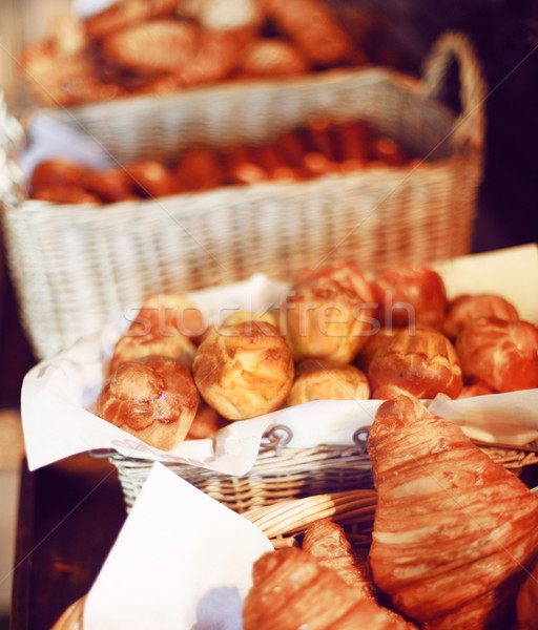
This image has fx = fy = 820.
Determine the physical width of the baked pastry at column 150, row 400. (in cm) 6.6
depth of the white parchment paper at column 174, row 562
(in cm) 52.3
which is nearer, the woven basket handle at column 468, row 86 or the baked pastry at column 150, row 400 baked pastry
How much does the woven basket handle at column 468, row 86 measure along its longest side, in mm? 123
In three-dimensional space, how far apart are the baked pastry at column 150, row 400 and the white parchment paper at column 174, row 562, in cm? 10.7
